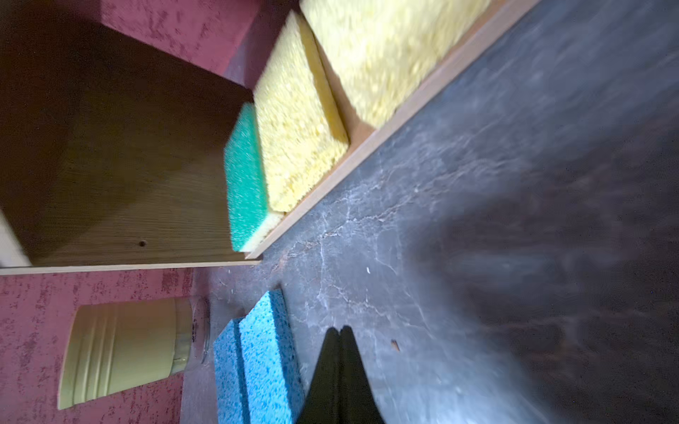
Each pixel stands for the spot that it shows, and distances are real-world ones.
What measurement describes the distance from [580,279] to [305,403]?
94 mm

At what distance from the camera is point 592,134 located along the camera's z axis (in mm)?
80

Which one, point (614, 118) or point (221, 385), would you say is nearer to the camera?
point (614, 118)

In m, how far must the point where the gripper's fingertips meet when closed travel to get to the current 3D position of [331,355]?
0.018

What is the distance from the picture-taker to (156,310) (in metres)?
0.359

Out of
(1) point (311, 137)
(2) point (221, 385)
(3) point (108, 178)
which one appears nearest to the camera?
(1) point (311, 137)

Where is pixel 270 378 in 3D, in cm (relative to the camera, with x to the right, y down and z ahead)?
(-5.3, 13.3, 19.6)

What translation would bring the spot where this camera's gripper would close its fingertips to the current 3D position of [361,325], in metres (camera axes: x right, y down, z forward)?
(0.018, 0.018, 0.052)

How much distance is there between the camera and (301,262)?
0.205m

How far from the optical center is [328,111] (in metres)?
0.140

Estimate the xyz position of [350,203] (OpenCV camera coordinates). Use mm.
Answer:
(11, -2, 165)

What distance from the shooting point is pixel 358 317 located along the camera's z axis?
5.88 inches

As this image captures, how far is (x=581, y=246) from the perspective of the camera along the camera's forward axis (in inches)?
3.13

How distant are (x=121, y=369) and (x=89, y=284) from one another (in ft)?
0.819

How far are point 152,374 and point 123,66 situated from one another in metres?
0.372

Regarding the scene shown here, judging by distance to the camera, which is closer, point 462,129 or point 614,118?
point 614,118

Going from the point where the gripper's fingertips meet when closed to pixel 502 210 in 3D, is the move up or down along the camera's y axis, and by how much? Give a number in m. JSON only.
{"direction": "up", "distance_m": 0.049}

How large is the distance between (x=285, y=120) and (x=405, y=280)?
0.419 feet

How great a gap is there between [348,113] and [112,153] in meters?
0.215

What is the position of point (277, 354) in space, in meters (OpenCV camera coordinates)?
(-0.047, 0.112, 0.193)

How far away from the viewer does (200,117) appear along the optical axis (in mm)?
275

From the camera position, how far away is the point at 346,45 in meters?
0.126

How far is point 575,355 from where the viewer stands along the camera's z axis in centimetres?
7.8

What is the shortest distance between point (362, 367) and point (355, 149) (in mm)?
98

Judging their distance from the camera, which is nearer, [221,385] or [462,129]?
[462,129]

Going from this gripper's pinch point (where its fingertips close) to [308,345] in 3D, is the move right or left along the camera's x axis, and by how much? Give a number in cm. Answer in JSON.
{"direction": "left", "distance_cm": 1.9}

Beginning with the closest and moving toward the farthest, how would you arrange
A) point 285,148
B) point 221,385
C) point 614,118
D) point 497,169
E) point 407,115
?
point 614,118 < point 497,169 < point 407,115 < point 285,148 < point 221,385
